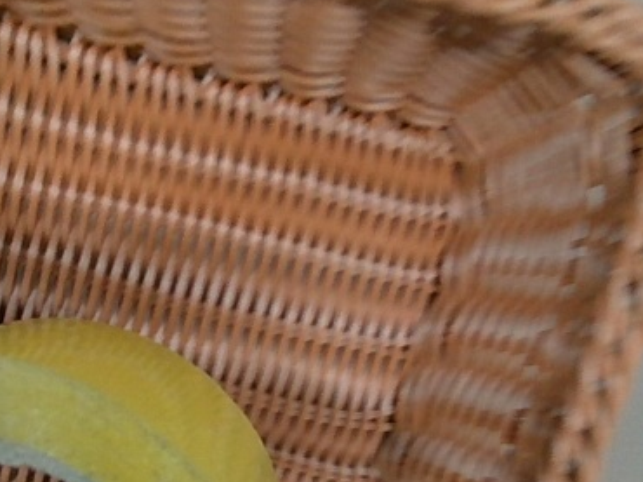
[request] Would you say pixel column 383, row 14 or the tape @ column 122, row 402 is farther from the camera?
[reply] My answer is pixel column 383, row 14.
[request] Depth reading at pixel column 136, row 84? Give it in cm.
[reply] I'd say 20.6 cm.
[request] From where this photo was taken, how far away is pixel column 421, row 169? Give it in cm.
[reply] It's 21.6 cm away.
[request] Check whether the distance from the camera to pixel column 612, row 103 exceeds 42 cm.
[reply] no
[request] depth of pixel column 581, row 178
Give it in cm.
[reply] Somewhere near 18.3 cm.
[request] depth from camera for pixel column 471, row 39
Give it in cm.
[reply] It's about 17.6 cm away.
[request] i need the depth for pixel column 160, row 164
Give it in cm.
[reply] Depth: 20.7 cm.
